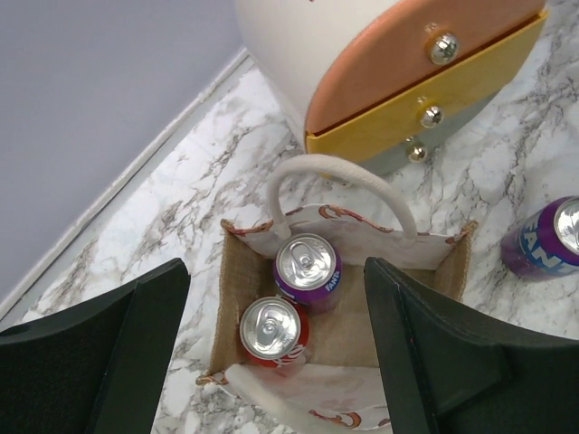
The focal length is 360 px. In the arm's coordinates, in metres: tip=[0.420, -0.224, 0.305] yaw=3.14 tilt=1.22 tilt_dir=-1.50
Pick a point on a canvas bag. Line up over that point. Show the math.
Canvas bag: pixel (336, 388)
Going straight down, the gripper lands at: (334, 317)
Offset right in the picture: about 0.004 m
Offset up in the picture: about -0.070 m
Picture right, in the arm's axes = (cos(yaw), sin(yaw)) = (cos(3.14), sin(3.14)) = (-1.000, 0.002)
Picture up, in the arm's axes = (-sin(yaw), cos(yaw)) = (-0.002, -1.000)
Move = offset right * picture right + offset up * picture up = 0.004 * (-1.000, 0.002) + (-0.070) * (-0.002, -1.000) = (-0.004, 0.070) m
New position = tip + move = (0.420, -0.224) + (-0.004, 0.070) = (0.416, -0.154) m
Length of the move = sqrt((-0.004)^2 + 0.070^2) = 0.070 m
Lined up already (within 0.02 m)? 0.070 >= 0.02, so no
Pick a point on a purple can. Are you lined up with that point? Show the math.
Purple can: pixel (539, 249)
Going straight down, the gripper lands at: (334, 317)
Offset right in the picture: about 0.193 m
Offset up in the picture: about 0.046 m
Picture right, in the arm's axes = (cos(yaw), sin(yaw)) = (cos(3.14), sin(3.14)) = (-1.000, 0.002)
Picture up, in the arm's axes = (-sin(yaw), cos(yaw)) = (-0.002, -1.000)
Move = offset right * picture right + offset up * picture up = 0.193 * (-1.000, 0.002) + 0.046 * (-0.002, -1.000) = (-0.193, -0.046) m
New position = tip + move = (0.420, -0.224) + (-0.193, -0.046) = (0.227, -0.270) m
Length of the move = sqrt((-0.193)^2 + (-0.046)^2) = 0.198 m
Lined up (within 0.02 m)? 0.198 >= 0.02, so no
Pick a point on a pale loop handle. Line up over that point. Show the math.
Pale loop handle: pixel (335, 166)
Going straight down, the gripper lands at: (334, 317)
Offset right in the picture: about 0.025 m
Offset up in the picture: about 0.060 m
Picture right, in the arm's axes = (cos(yaw), sin(yaw)) = (cos(3.14), sin(3.14)) = (-1.000, 0.002)
Picture up, in the arm's axes = (-sin(yaw), cos(yaw)) = (-0.002, -1.000)
Move = offset right * picture right + offset up * picture up = 0.025 * (-1.000, 0.002) + 0.060 * (-0.002, -1.000) = (-0.025, -0.060) m
New position = tip + move = (0.420, -0.224) + (-0.025, -0.060) = (0.395, -0.284) m
Length of the move = sqrt((-0.025)^2 + (-0.060)^2) = 0.065 m
Lined up already (within 0.02 m)? 0.065 >= 0.02, so no
